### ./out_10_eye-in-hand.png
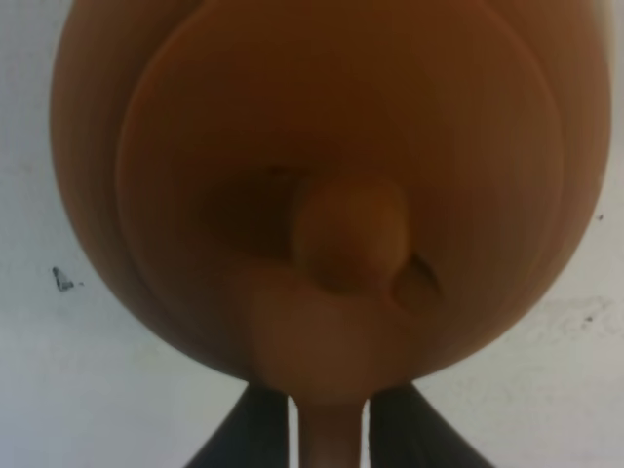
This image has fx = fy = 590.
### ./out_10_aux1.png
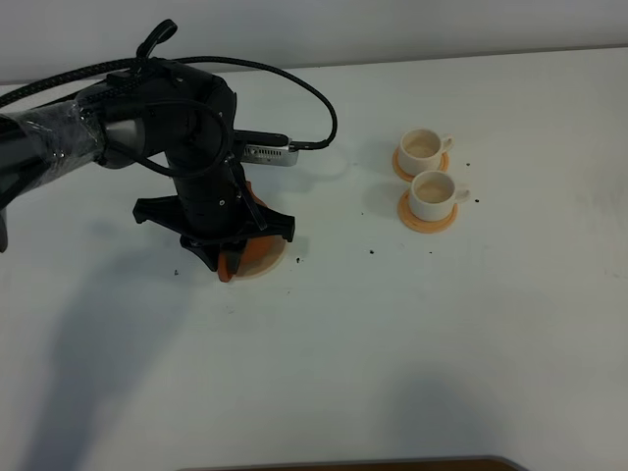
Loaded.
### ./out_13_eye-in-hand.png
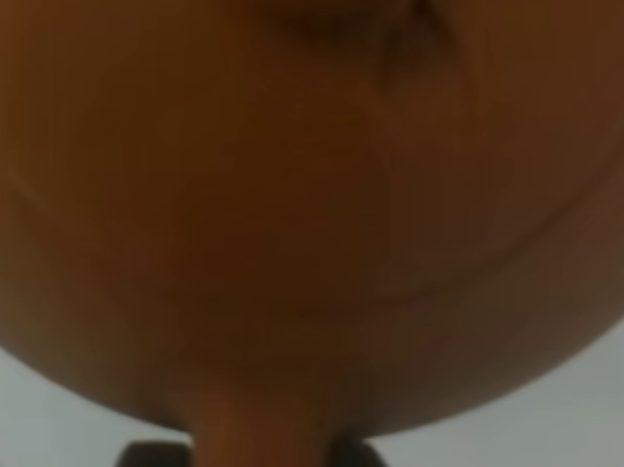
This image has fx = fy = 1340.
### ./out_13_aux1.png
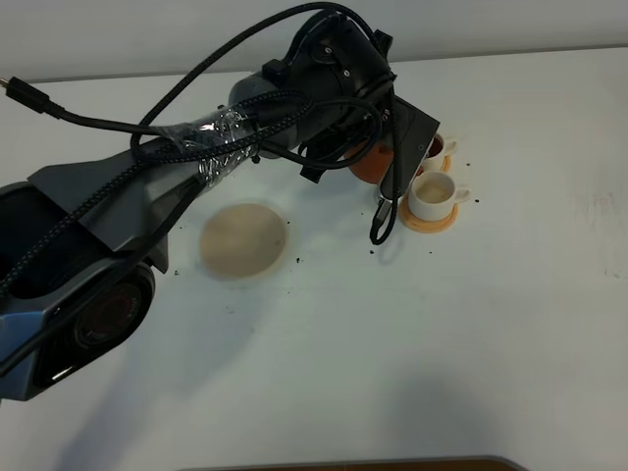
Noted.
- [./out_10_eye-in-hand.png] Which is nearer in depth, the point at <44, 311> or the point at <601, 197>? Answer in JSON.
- {"estimate": "point at <601, 197>"}
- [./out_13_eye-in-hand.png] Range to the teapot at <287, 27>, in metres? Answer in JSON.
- {"estimate_m": 0.088}
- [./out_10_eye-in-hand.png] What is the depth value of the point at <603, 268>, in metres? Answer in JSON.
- {"estimate_m": 0.153}
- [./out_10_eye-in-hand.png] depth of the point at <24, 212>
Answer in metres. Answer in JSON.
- {"estimate_m": 0.158}
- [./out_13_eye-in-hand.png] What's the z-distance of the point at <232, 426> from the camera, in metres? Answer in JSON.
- {"estimate_m": 0.096}
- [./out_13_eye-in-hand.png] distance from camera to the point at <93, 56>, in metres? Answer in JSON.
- {"estimate_m": 0.089}
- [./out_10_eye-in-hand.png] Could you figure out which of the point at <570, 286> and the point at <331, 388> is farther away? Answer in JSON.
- {"estimate": "point at <570, 286>"}
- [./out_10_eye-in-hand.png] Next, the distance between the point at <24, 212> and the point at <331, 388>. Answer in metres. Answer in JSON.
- {"estimate_m": 0.106}
